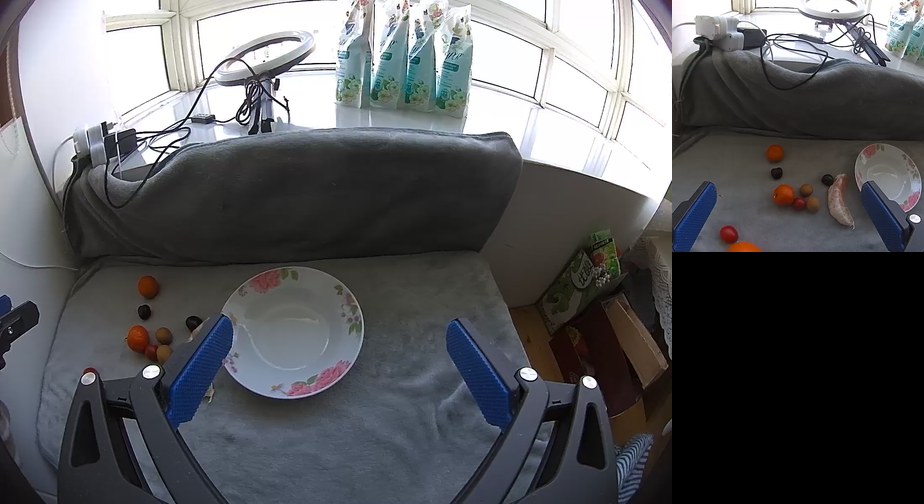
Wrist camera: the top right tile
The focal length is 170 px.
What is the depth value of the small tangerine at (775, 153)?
That's 14.3 inches.

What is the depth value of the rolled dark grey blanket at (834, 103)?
That's 13.1 inches.

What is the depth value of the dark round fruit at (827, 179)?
That's 13.3 inches.

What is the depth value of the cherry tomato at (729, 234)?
That's 9.6 inches.

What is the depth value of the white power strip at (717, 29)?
That's 10.5 inches.

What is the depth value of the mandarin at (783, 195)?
That's 11.5 inches.

